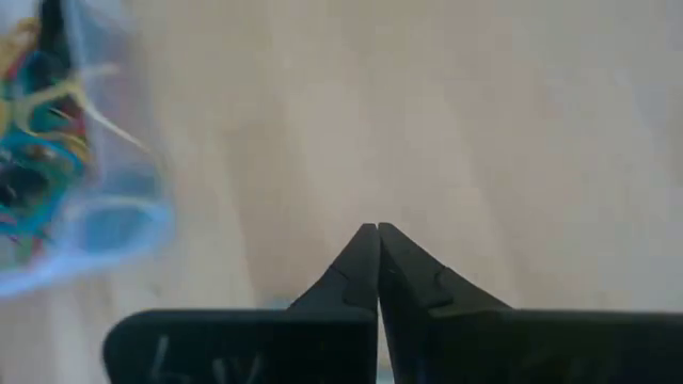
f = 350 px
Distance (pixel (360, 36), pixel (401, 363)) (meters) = 0.186
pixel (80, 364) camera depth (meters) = 0.208
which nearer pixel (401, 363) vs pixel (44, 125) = pixel (401, 363)
